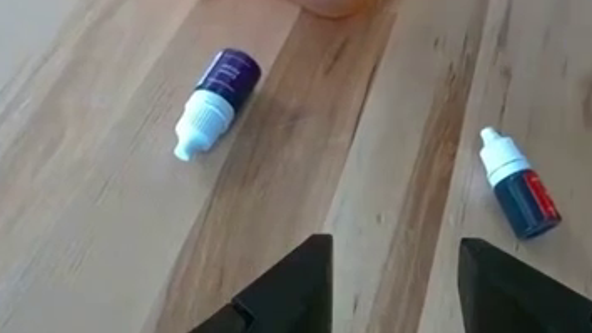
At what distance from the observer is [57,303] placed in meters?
0.182

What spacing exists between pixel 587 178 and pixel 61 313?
0.712 feet

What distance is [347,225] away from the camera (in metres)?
0.207

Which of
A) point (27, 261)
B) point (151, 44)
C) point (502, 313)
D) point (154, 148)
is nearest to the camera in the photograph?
point (502, 313)

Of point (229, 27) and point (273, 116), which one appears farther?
point (229, 27)

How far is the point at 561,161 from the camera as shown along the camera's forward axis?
0.235 meters

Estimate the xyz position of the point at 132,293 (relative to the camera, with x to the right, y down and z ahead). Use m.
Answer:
(-0.053, 0.042, 0.186)

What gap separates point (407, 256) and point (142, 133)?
0.112m

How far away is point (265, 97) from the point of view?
0.231m

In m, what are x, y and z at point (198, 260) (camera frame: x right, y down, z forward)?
(-0.034, 0.033, 0.194)

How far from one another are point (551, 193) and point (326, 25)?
5.02 inches

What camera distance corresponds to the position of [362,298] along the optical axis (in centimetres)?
19.4

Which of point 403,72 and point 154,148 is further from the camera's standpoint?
point 403,72

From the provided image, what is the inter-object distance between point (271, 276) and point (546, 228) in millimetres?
155

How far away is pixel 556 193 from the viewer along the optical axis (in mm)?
226

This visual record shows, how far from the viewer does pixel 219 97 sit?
208 millimetres

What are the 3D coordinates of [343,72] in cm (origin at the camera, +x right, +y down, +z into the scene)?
(2.2, -4.2, 24.4)

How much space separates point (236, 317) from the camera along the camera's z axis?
7.1 cm

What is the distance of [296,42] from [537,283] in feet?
0.616

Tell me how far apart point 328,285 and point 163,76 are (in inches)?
6.46

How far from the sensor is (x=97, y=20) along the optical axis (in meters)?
0.240

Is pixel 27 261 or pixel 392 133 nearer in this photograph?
pixel 27 261

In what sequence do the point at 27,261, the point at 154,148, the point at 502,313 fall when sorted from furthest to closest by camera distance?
the point at 154,148 > the point at 27,261 > the point at 502,313
